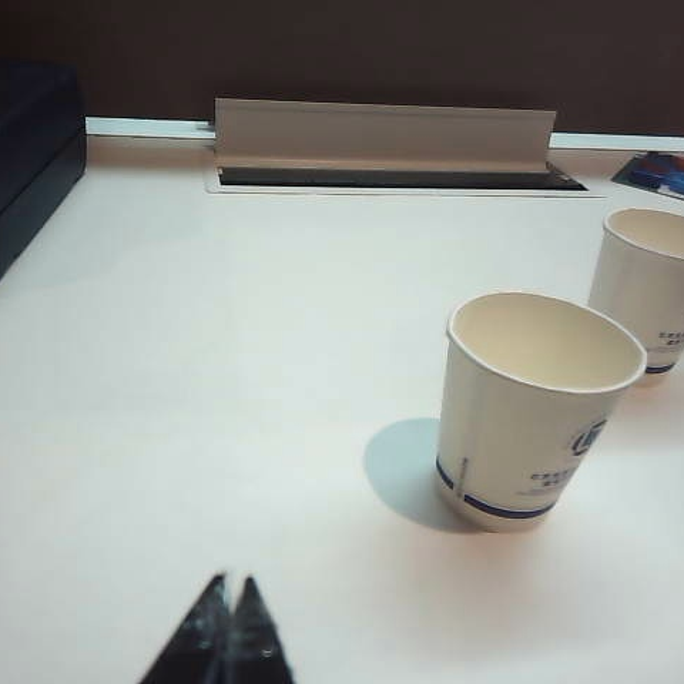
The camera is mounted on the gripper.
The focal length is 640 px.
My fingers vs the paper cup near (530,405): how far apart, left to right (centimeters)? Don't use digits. Right nine centimetres.
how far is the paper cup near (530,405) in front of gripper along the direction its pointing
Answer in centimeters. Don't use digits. Thirteen centimetres.
